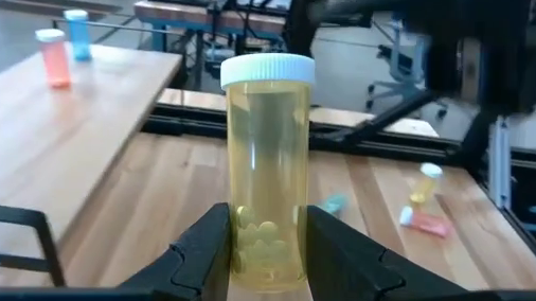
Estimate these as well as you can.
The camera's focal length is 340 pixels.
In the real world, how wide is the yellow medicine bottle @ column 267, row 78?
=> 2.1 centimetres
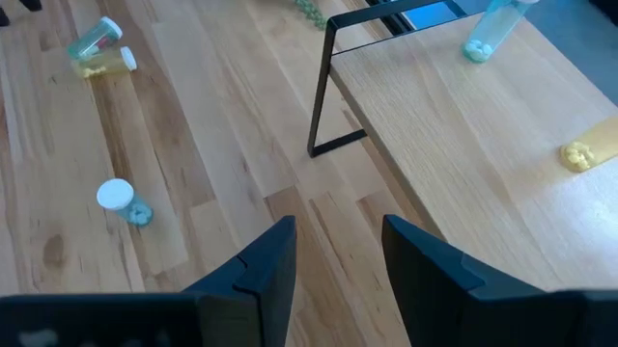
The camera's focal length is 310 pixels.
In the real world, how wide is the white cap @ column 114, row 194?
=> 2.7 centimetres
